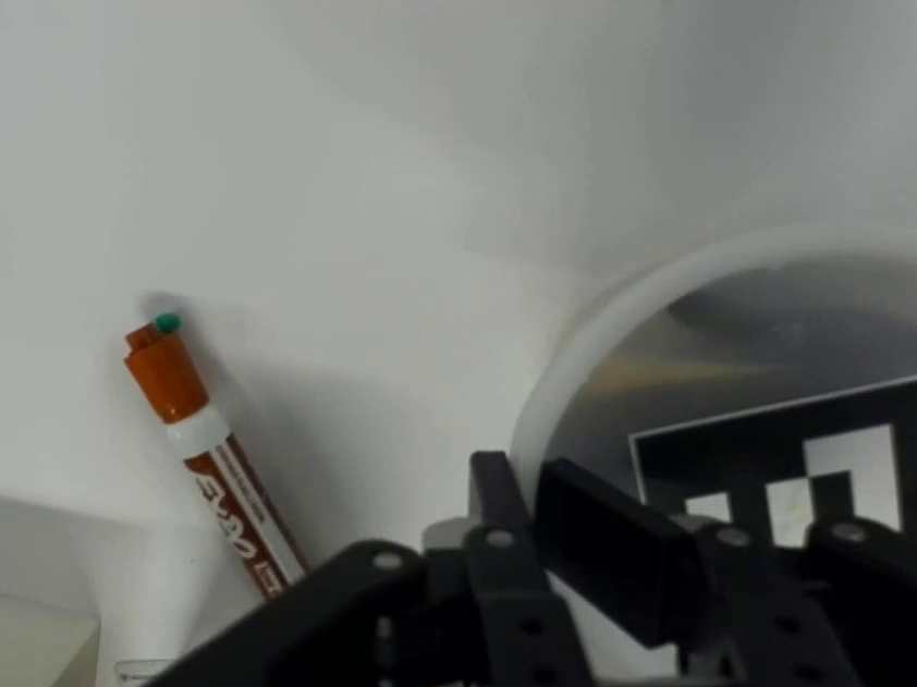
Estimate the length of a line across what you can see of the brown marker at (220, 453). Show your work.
Real size ≈ 1.7 cm
Edges: (187, 471), (239, 444)
Apparent size = √((239 − 187)² + (471 − 444)²) = 59 px
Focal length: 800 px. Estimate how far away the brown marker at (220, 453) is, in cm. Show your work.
Depth = focal length × real size ÷ apparent size = 800 × 1.7 ÷ 59 = 23.1 cm
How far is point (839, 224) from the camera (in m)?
0.218
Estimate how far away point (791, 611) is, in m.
0.099
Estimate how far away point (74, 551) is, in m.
0.274
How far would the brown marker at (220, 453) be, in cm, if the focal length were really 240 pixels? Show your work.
Depth = focal length × real size ÷ apparent size = 240 × 1.7 ÷ 59 = 6.9 cm
